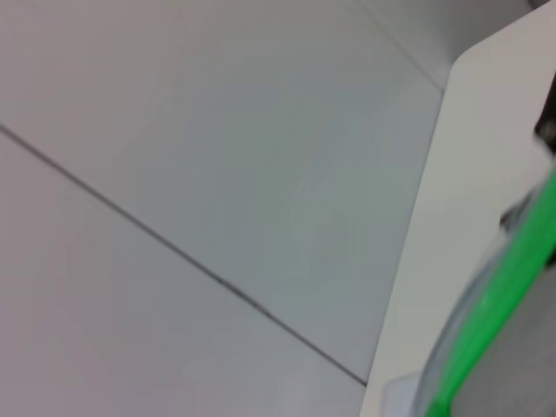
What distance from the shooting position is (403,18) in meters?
0.636

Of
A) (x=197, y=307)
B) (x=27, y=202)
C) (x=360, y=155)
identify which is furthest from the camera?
(x=360, y=155)

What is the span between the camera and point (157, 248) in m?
0.368

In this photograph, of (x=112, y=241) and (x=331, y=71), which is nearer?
(x=112, y=241)

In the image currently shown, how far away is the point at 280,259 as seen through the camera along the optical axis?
1.409 ft

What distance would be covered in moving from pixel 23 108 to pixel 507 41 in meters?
0.521

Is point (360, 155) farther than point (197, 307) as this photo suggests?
Yes

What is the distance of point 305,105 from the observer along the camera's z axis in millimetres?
492

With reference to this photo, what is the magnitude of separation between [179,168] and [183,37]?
0.112m

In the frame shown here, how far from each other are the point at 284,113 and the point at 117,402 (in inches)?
10.69

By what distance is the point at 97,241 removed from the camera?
1.132 feet

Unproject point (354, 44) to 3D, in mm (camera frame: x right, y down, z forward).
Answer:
(86, -176, 562)

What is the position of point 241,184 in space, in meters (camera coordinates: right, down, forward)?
(-0.024, -0.021, 0.424)

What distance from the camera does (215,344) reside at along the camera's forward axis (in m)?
0.379

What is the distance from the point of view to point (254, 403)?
0.396 m

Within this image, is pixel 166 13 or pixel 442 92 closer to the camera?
pixel 166 13

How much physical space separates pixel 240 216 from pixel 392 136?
225 millimetres

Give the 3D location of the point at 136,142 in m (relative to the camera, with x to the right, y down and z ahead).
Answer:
(-0.096, -0.048, 0.378)

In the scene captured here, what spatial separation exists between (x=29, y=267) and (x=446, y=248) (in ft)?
1.117

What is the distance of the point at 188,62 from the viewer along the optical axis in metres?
0.423

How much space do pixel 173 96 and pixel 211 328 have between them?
0.177m

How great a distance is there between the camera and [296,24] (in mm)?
514

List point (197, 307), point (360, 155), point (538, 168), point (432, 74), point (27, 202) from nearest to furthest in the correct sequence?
point (27, 202)
point (197, 307)
point (538, 168)
point (360, 155)
point (432, 74)
